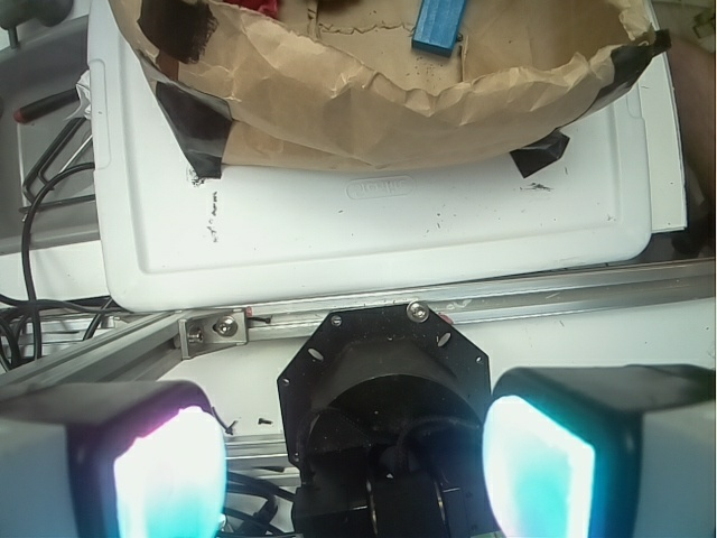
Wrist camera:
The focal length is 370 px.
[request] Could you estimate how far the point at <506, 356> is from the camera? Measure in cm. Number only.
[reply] 27.6
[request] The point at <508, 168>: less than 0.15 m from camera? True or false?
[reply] False
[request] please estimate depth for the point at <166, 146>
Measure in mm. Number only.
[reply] 270
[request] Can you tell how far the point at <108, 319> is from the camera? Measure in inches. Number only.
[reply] 11.5
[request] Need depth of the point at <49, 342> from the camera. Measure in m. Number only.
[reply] 0.300
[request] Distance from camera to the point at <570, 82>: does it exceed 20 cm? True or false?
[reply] False
